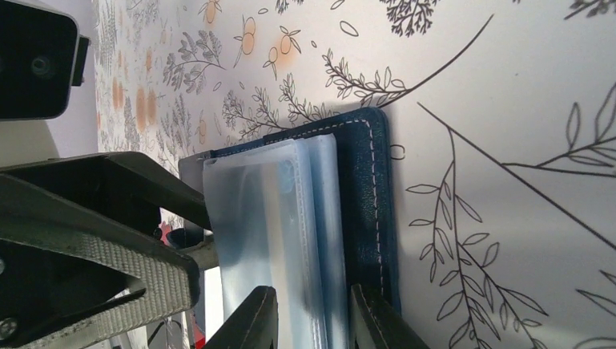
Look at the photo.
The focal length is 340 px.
**Question:** Depth of the point at (x=529, y=92) from the viewer?
**Answer:** Around 6.2 centimetres.

**Question:** Depth of the point at (x=512, y=174) from the viewer?
**Answer:** Around 6.5 centimetres.

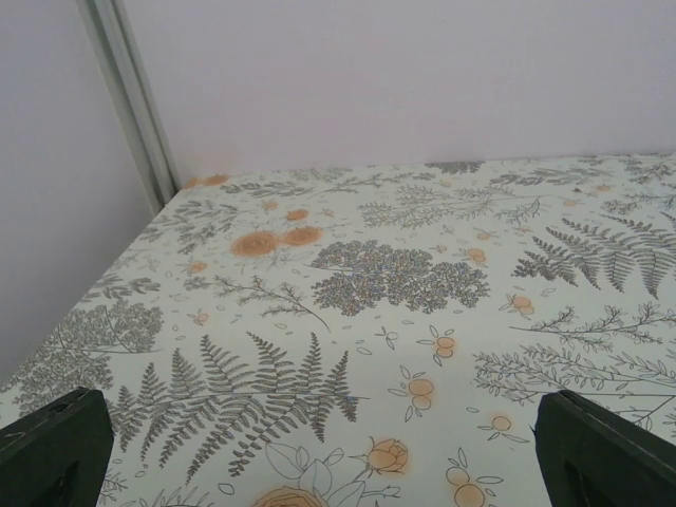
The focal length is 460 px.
**Question:** Depth of the point at (x=346, y=408) from the viewer?
**Answer:** Around 24.0 centimetres.

**Question:** Depth of the point at (x=25, y=480) from the viewer?
**Answer:** Around 7.1 centimetres.

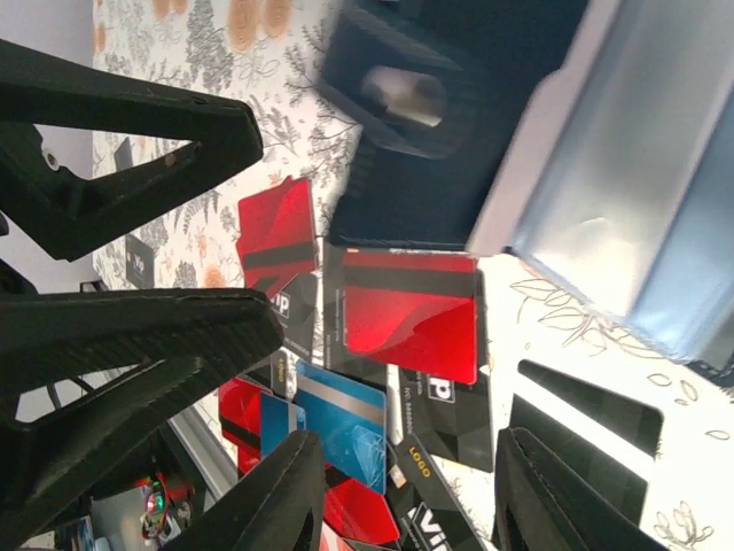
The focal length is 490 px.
**Question:** Depth of the point at (x=639, y=26) from the viewer?
**Answer:** Around 14.3 centimetres.

**Question:** Depth of the point at (x=687, y=160) from the viewer?
**Answer:** Around 13.6 centimetres.

